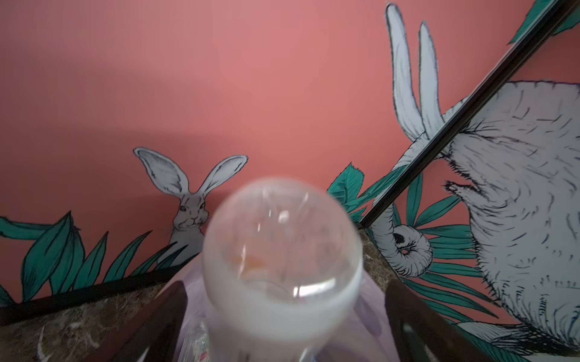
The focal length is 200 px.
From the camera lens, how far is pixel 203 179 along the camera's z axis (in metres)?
0.355

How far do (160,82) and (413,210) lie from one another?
0.777m

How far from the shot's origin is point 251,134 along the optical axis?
340mm

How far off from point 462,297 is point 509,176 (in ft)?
1.126

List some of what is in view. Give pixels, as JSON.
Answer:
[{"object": "clear bottle", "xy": [282, 244]}]

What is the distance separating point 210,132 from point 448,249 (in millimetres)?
737

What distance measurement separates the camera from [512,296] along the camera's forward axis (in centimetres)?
50.6

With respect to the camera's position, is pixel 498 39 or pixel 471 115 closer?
pixel 498 39

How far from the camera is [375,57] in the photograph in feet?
1.149

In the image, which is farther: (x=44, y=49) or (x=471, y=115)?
(x=471, y=115)

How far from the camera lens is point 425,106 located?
51.3cm

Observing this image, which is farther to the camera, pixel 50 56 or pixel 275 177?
pixel 275 177

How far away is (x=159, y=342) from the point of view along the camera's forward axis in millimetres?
79

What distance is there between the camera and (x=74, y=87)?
20.6cm

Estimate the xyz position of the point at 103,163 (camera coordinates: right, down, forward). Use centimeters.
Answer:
(-23.5, -1.3, 26.5)

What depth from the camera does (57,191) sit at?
261 mm

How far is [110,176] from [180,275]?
17.9 cm

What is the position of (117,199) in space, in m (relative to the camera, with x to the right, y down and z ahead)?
(-0.249, 0.035, 0.305)
